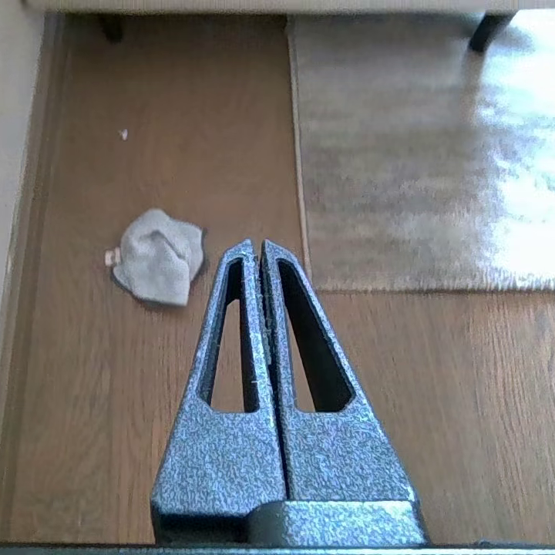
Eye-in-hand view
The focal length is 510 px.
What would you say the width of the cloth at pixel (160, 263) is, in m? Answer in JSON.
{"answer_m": 0.116}
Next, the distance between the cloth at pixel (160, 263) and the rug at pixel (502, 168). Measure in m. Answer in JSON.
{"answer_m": 0.565}
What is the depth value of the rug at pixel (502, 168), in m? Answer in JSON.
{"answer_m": 0.796}
